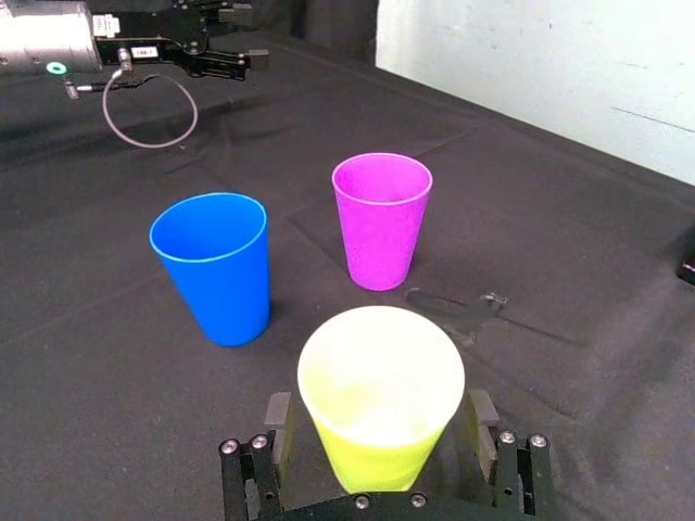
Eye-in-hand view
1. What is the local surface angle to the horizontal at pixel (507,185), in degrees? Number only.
0
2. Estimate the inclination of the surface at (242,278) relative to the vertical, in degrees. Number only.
7
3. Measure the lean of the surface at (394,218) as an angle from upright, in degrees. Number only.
7
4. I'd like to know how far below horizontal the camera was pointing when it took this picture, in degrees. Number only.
41
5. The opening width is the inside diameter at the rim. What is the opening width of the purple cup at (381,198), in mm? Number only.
61
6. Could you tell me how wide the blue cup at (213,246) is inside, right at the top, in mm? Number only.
59
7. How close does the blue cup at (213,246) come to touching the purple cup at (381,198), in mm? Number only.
44
